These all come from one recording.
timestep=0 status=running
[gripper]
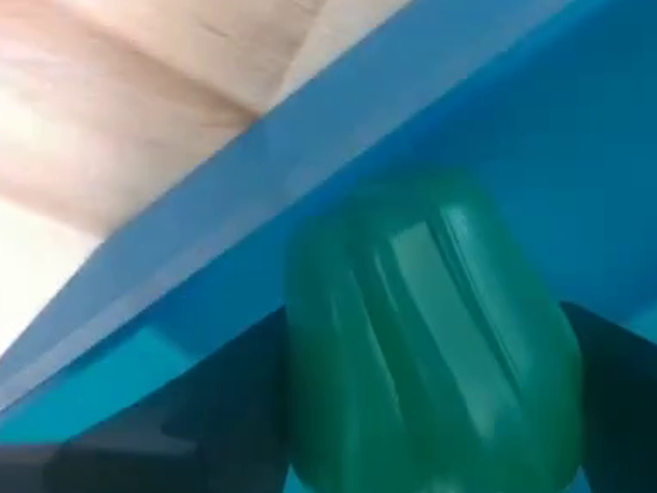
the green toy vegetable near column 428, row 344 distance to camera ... 7.5 centimetres.
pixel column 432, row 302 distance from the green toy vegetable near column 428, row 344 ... 0.6 centimetres.
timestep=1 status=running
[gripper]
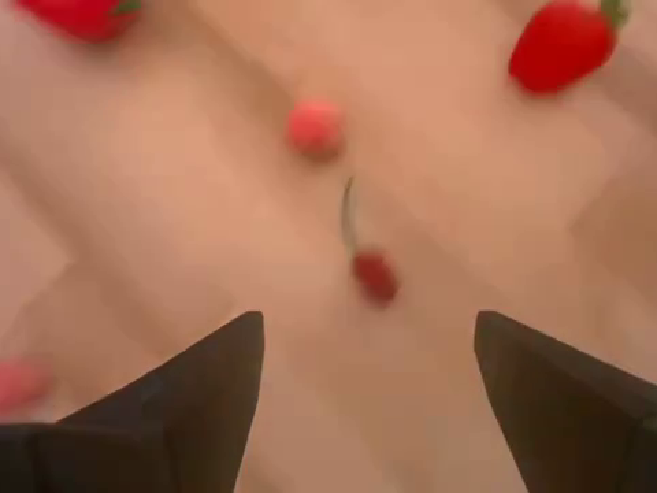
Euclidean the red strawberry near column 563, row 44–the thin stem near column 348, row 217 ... 12.3 centimetres.
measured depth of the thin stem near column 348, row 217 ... 21.9 centimetres.
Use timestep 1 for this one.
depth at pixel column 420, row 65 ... 22.7 centimetres.
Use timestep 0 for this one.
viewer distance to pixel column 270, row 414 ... 8.2 centimetres.
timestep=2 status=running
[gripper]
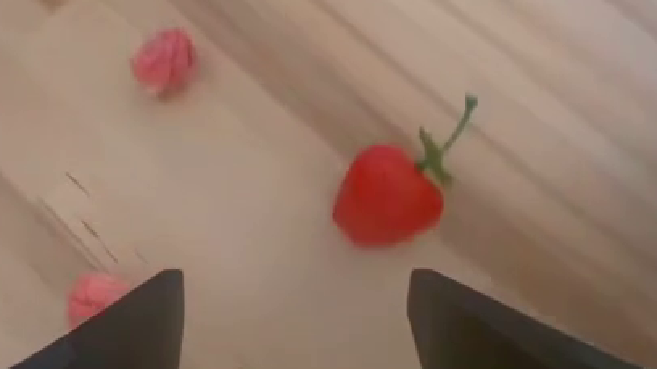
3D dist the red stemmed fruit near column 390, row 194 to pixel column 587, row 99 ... 11.5 centimetres.
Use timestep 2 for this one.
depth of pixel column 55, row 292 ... 21.2 centimetres.
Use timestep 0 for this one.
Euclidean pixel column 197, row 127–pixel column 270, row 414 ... 7.2 centimetres.
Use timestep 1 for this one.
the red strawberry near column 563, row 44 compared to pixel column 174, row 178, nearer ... The red strawberry near column 563, row 44.
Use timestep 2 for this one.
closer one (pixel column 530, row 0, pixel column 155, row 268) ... Pixel column 155, row 268.
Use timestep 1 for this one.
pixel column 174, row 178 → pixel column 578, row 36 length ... 20.1 centimetres.
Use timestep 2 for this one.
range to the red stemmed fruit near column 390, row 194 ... 20.8 centimetres.
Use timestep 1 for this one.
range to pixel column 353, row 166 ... 22.2 centimetres.
